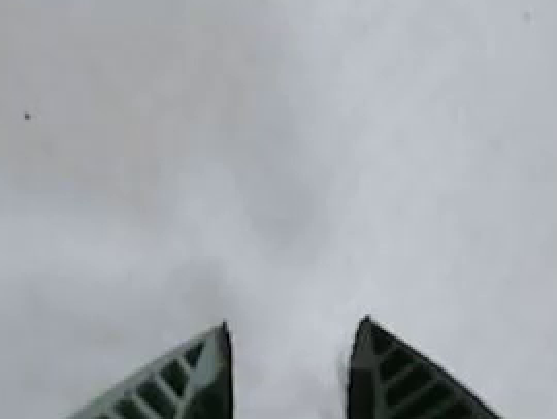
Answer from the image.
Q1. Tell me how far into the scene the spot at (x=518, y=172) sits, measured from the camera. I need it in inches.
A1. 6.3 inches

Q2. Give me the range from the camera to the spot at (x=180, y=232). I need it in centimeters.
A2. 15.8 centimeters

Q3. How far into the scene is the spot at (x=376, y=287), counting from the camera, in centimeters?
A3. 16.4 centimeters

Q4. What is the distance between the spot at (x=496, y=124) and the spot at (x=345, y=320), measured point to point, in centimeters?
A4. 4.2 centimeters

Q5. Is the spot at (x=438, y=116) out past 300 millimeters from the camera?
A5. no

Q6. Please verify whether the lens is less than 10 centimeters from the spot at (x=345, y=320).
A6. no

